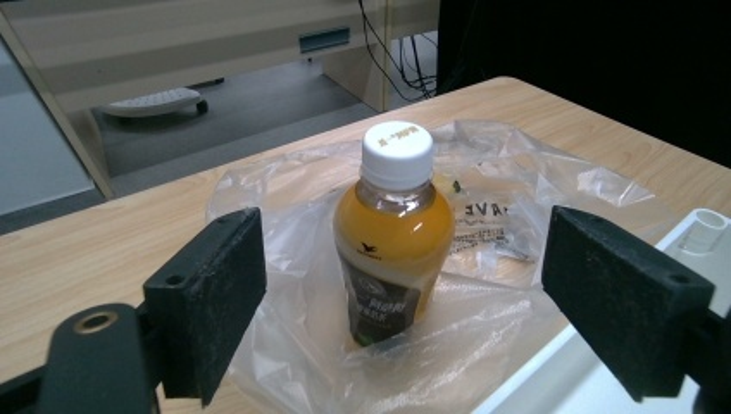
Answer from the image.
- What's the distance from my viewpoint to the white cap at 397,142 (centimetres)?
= 15.3
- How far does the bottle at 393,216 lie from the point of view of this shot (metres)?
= 0.161
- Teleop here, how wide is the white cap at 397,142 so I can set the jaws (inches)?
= 1.1
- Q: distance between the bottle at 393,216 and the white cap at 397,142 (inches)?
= 1.2
